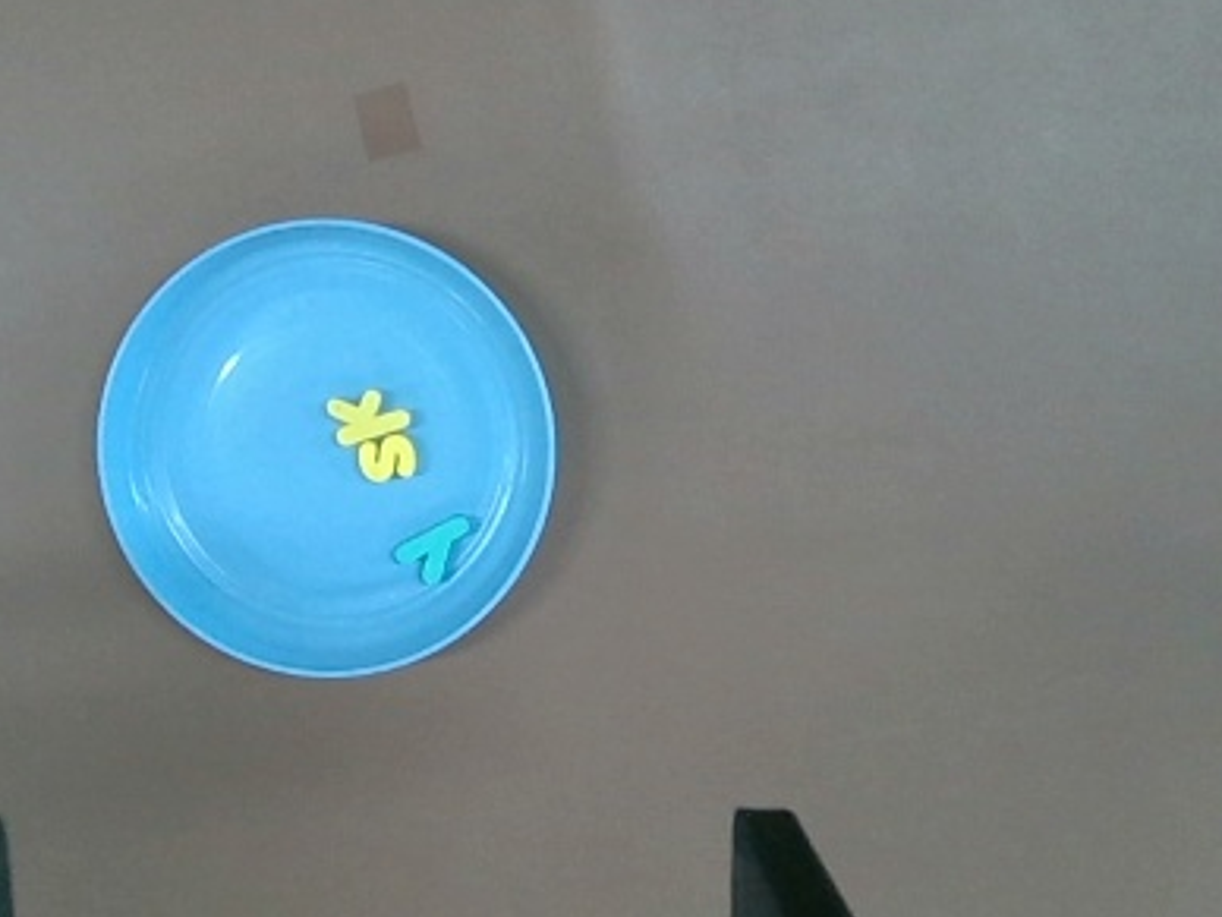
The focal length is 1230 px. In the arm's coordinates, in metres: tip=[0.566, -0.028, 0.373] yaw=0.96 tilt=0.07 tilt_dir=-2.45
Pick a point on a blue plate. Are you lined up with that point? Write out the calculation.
Blue plate: pixel (294, 559)
Going straight down, the gripper lands at: (490, 457)
Error right in the image ≈ -0.089 m
Error up in the image ≈ -0.045 m
Image right, in the arm's axes = (cos(yaw), sin(yaw)) = (cos(0.96), sin(0.96)) = (0.574, 0.819)
Image up, in the arm's axes = (-sin(yaw), cos(yaw)) = (-0.819, 0.574)
Move = error right · image right + error up · image up = -0.089 · (0.574, 0.819) + (-0.045) · (-0.819, 0.574) = (-0.014, -0.099) m
Goal = tip + move = (0.566, -0.028) + (-0.014, -0.099) = (0.552, -0.127) m
Distance to move = √((-0.014)² + (-0.099)²) = 0.100 m
Lined up (within 0.02 m)? 0.100 ≥ 0.02, so no
